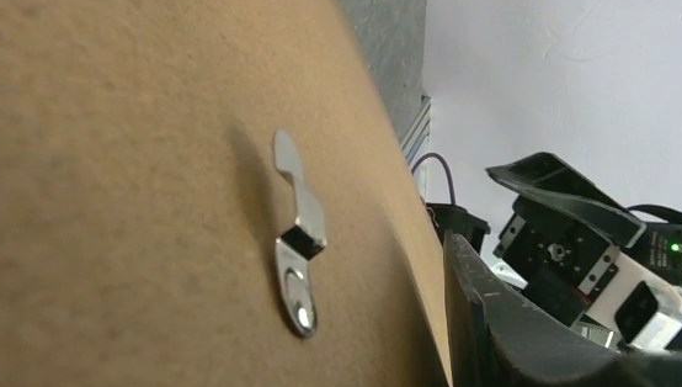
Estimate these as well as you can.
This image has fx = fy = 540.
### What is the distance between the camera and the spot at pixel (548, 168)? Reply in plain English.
The distance from the camera to the spot at pixel (548, 168) is 41.9 cm.

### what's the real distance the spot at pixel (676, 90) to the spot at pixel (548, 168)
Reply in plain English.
The segment joining the spot at pixel (676, 90) and the spot at pixel (548, 168) has a length of 49.5 cm.

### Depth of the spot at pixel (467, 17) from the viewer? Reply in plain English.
Judging by eye, the spot at pixel (467, 17) is 81.8 cm from the camera.

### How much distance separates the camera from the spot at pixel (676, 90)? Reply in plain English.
Seen from the camera, the spot at pixel (676, 90) lies at a depth of 74.8 cm.

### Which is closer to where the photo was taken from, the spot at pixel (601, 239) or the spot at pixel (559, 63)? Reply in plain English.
Weighing the spot at pixel (601, 239) against the spot at pixel (559, 63) for camera distance, the nearer is the spot at pixel (601, 239).

